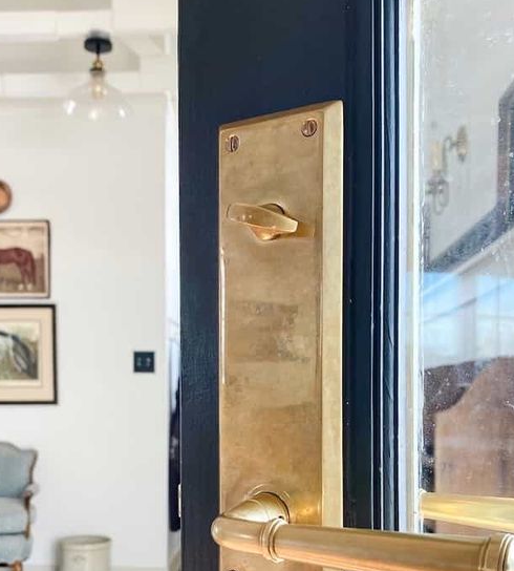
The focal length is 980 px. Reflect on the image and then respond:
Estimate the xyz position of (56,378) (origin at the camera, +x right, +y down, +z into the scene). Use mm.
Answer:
(-1034, 478, 5003)

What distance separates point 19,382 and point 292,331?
461 cm

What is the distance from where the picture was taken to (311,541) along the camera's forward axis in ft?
1.69

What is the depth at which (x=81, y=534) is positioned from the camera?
4.96 meters

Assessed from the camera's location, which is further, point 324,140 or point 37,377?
point 37,377

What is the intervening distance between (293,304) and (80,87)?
388cm

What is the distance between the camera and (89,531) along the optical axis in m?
4.97

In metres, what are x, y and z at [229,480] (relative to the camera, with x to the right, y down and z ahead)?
(-0.02, 0.12, 0.60)

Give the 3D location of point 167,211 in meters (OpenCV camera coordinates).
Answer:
(-0.46, -0.38, 5.07)

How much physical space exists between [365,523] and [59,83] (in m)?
4.49

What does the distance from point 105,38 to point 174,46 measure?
372 mm

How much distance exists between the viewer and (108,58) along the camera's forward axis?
16.9 ft

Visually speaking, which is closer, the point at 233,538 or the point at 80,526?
the point at 233,538

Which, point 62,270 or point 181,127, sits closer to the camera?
point 181,127

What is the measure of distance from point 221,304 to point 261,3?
0.19m

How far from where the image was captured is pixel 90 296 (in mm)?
5021

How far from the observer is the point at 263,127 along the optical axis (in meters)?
0.60

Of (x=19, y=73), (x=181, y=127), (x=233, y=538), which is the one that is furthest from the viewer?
(x=19, y=73)

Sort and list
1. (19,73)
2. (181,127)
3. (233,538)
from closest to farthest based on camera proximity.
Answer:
(233,538) → (181,127) → (19,73)

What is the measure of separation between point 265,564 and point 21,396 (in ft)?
15.1

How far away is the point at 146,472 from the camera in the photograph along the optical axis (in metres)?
4.96

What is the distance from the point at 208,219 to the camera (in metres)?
0.64

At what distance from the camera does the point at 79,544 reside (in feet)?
15.6
